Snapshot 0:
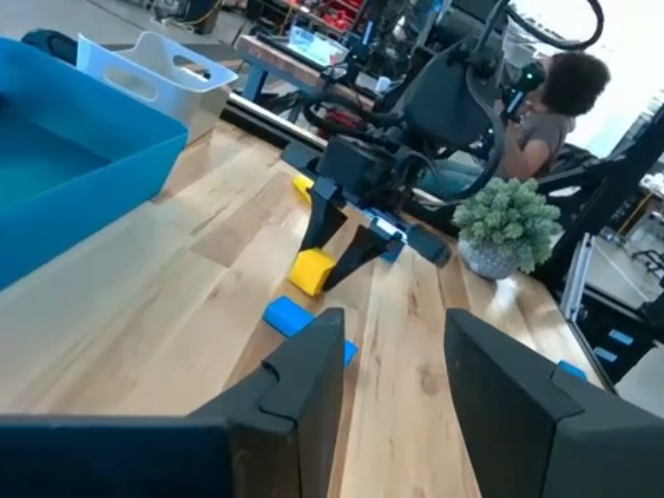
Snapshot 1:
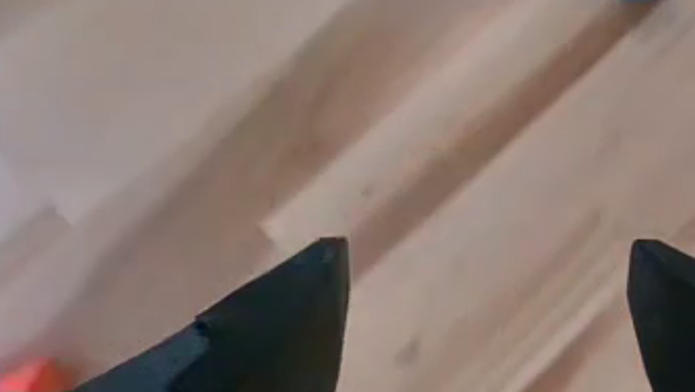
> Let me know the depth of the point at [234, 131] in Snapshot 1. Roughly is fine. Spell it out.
Two hundred sixty millimetres
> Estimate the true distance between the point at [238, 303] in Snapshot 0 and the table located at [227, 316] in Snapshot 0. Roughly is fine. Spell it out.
Twenty millimetres
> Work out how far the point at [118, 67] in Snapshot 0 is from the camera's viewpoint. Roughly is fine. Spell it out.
Four hundred eighty-five millimetres
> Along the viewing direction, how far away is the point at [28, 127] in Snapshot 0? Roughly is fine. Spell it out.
Four hundred forty millimetres
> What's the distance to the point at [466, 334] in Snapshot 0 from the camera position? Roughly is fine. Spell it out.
Eighty-eight millimetres
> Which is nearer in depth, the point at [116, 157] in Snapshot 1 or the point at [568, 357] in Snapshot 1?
The point at [116, 157] in Snapshot 1
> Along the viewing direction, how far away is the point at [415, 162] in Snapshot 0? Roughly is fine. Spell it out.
Three hundred fifty-nine millimetres
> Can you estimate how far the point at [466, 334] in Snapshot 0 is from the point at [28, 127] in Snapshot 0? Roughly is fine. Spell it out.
Four hundred eighty-eight millimetres
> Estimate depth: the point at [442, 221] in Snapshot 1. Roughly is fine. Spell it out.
Two hundred seventy-seven millimetres
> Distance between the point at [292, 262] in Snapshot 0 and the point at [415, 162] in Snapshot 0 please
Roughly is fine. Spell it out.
One hundred sixty-two millimetres
